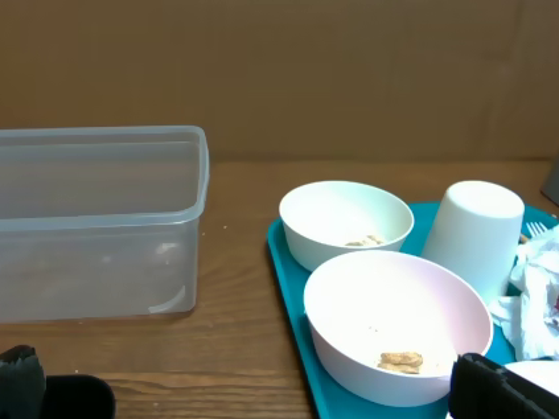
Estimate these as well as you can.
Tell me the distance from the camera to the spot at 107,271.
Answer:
30.3cm
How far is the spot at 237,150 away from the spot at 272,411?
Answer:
40.8cm
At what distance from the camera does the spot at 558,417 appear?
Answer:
6.8cm
